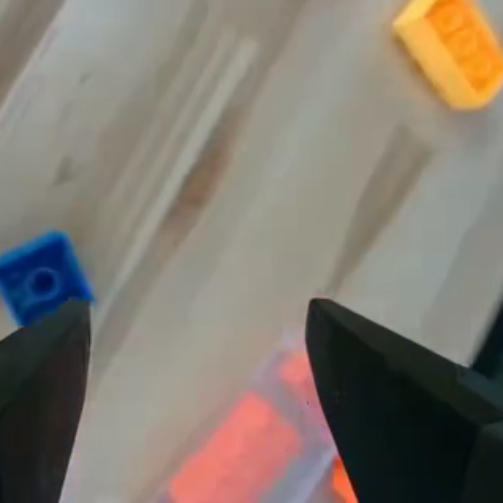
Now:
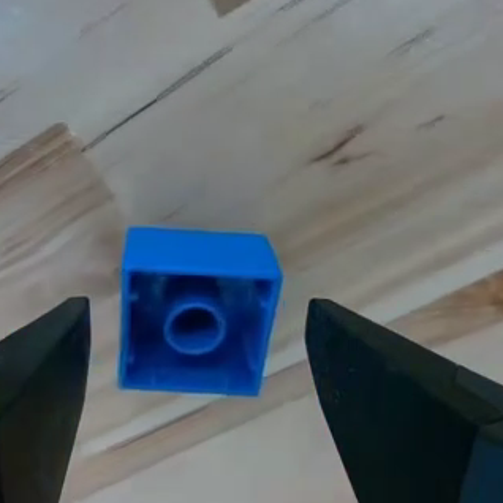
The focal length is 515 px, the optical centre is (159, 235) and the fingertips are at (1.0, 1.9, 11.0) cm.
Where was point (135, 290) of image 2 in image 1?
[4, 280]
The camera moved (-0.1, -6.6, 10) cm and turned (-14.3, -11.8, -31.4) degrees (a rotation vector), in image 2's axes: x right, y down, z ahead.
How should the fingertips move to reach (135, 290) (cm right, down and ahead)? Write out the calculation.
In image 1: (4, 280)
Lens distortion: small
With the camera's turn undone = (4, 280) rotated by (14.3, 11.8, 31.4) degrees = (141, 99)
Parallax in y = 99 - 290 = -191 px
Pixels from centre = 99 - 235 = -136 px
Depth = (focal length * move down - pixels from centre * move ahead) / parallax = (515 * (-6.6) - (-136) * 10) / (-191) = (-3399 - (-1360)) / (-191) = -2039 / (-191) = 10.7 cm
Right of the camera = (x - centre x) * depth / focal length = (135 - 159) * 10.7 / 515 = -0.5 cm
Down from the camera = (y - centre y) * depth / focal length = (290 - 235) * 10.7 / 515 = 1.1 cm
Offset = (right, down, depth) - fingertips = (-0.5, 1.1, 10.7) - (1.0, 1.9, 11.0) = (-1.5, -0.8, -0.3) cm
If I closed now, would that point be between the fingertips? yes
